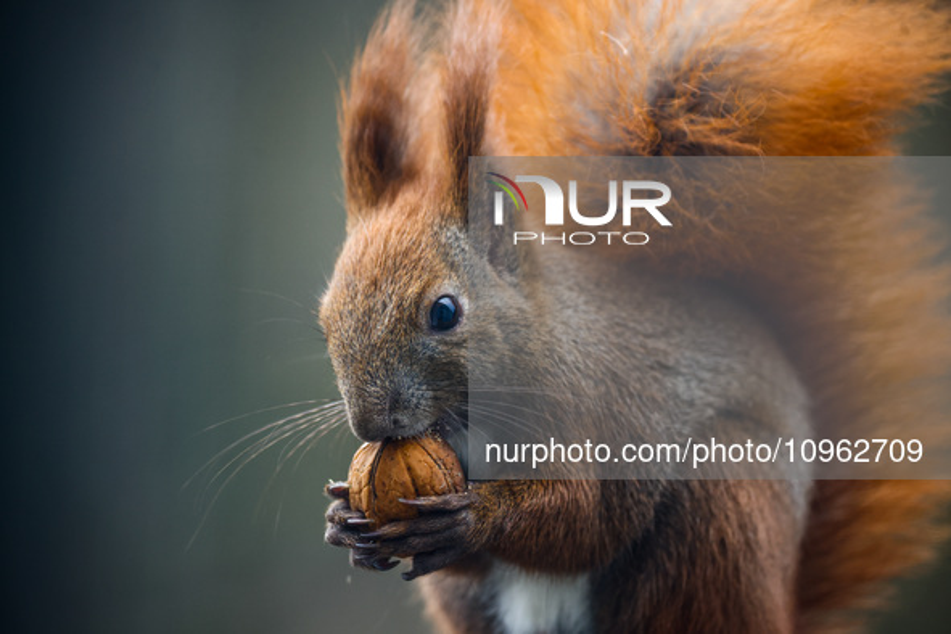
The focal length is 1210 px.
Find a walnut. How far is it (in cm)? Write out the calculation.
Position in the image: (401, 477)
Edges: (349, 493), (457, 459)
Size in the image = √((457 − 349)² + (493 − 459)²) = 113 px
Physical size ≈ 3.2 cm
Distance = focal length × physical size ÷ size in the image = 1210 × 3.2 ÷ 113 = 34.3 cm
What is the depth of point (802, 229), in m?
0.417
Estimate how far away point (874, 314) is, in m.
0.441
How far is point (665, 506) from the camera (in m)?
0.392
